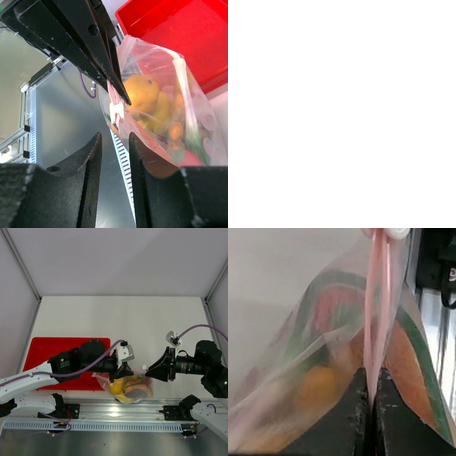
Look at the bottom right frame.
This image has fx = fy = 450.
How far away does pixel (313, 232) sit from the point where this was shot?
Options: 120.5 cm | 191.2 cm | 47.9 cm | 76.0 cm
47.9 cm
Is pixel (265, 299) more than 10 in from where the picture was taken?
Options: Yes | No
Yes
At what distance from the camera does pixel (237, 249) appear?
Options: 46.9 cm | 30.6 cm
46.9 cm
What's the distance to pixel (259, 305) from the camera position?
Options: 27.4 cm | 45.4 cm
45.4 cm
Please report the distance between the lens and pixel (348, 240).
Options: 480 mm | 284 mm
480 mm
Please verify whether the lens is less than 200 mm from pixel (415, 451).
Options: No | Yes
Yes
